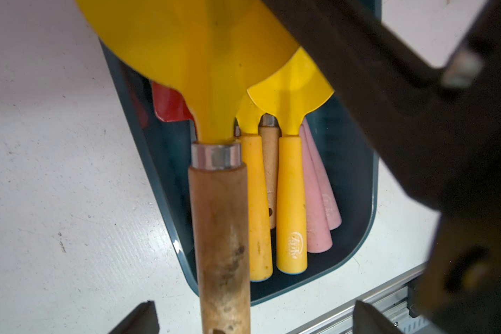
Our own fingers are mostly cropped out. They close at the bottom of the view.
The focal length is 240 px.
Would a move to the left bring the gripper in line with the handle near (292,255)?
=> no
Question for the scene: gripper goes 10 centimetres ahead in its facing direction — is the handle near (292,255) still beyond it?
=> no
